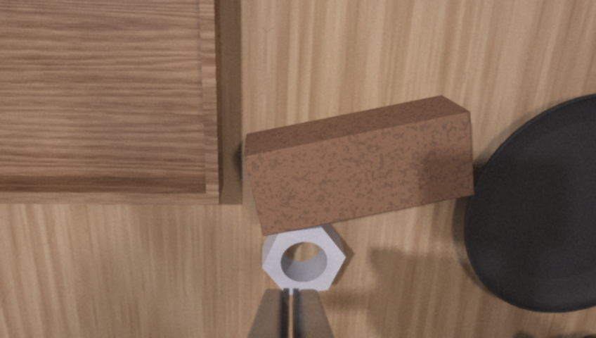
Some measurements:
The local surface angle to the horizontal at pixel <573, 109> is 23°.
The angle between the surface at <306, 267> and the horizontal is 90°.
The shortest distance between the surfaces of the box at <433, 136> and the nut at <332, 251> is 0.008 m.
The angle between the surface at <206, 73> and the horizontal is 0°.
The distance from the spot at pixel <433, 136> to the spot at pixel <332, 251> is 0.080 m.
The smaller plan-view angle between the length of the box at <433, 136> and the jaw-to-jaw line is 11°.
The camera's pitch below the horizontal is 68°.
